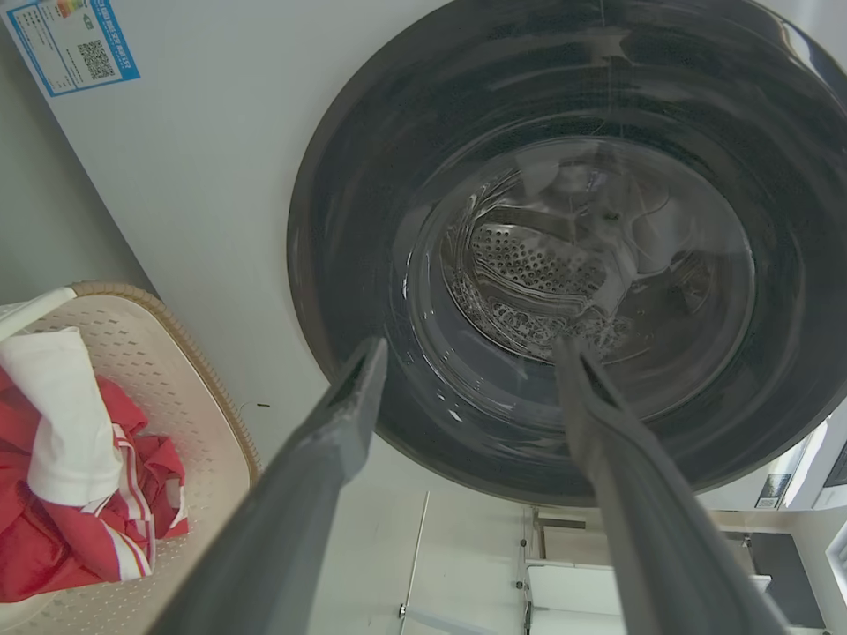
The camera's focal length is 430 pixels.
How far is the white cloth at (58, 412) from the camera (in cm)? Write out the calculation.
Real span: about 13.8 cm
Opposite edges: (38, 333), (83, 505)
Span in pixels = sqrt((83 - 38)^2 + (505 - 333)^2) = 178 px
Depth = focal length * real span / span in pixels = 430 * 13.8 / 178 = 33.3 cm
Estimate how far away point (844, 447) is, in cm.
46.6
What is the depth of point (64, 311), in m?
0.328
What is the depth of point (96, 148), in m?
0.384
